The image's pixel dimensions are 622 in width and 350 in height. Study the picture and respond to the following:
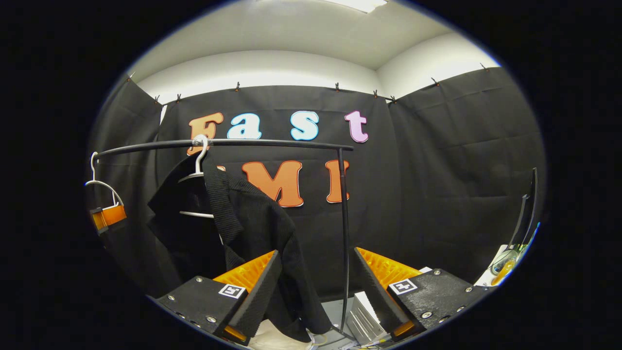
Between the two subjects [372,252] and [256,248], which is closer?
[256,248]

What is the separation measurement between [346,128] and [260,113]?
2.288ft

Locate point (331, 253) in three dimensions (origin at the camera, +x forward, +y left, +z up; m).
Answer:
(1.075, -0.145, -0.667)

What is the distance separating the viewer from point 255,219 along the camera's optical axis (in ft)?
0.845

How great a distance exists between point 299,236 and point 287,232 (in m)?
0.827

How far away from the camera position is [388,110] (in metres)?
1.378

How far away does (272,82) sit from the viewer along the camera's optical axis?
116.6cm

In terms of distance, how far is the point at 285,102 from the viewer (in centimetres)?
108.7

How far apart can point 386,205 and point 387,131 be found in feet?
2.593

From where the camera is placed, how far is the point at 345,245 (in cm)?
52.8

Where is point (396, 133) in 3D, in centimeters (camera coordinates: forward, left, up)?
(138.3, -87.0, 52.7)

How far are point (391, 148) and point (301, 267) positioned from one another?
140.4 centimetres

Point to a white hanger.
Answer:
(198, 166)

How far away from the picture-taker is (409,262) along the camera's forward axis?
1113 mm

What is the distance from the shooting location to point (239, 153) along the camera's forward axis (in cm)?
93.9

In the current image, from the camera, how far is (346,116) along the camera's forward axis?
1.194m

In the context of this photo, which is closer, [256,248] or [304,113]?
[256,248]

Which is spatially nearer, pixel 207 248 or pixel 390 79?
pixel 207 248
